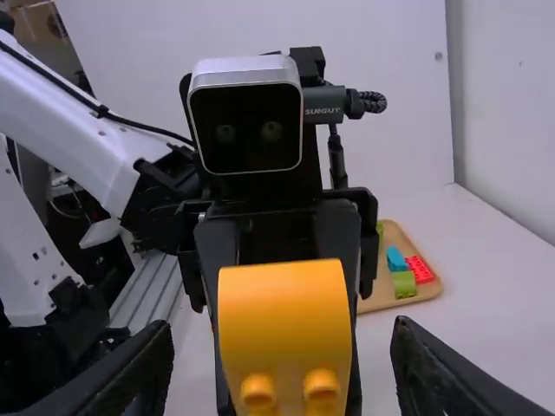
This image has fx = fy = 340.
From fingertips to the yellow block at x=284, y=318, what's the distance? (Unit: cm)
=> 1.8
